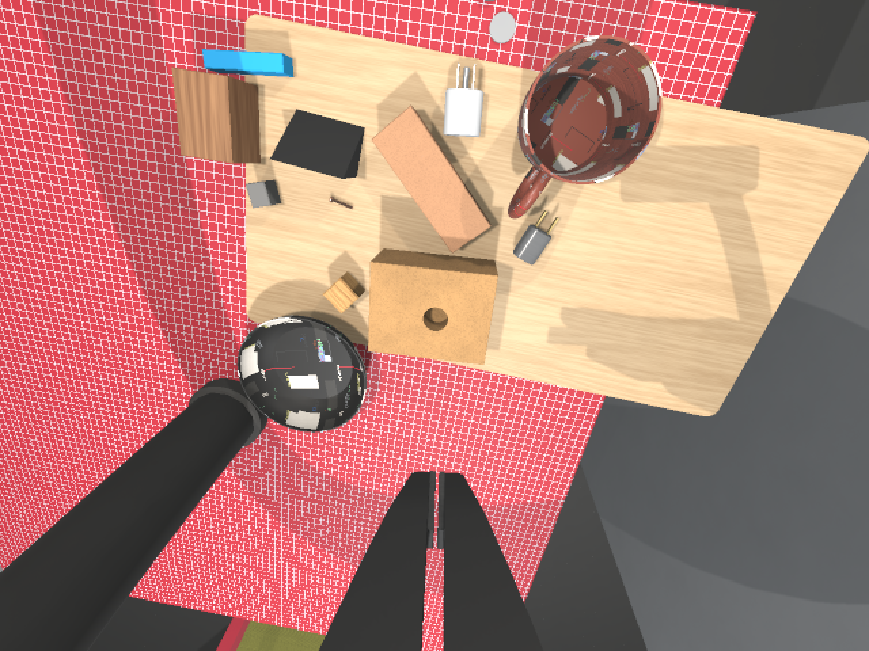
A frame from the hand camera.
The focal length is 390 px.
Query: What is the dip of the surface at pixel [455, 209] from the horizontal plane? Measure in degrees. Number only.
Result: 0
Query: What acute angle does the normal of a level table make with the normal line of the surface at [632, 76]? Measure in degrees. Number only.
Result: 88
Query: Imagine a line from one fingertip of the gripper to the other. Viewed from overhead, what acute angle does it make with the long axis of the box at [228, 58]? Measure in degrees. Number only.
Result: 2
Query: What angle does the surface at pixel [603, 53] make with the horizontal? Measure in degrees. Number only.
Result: 88
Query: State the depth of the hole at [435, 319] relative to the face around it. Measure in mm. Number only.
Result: 21
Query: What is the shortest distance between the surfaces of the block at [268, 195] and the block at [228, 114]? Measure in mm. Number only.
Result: 16
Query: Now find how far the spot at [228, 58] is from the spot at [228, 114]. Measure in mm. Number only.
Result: 52
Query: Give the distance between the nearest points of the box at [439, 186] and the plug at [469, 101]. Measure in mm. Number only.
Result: 9
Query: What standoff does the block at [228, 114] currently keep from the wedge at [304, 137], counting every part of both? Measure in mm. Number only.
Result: 30
